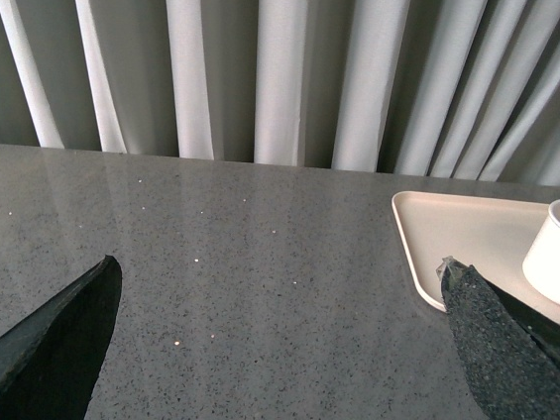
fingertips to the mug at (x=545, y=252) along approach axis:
23 centimetres
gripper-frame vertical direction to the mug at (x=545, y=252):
down
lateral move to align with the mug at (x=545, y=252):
30 centimetres to the right
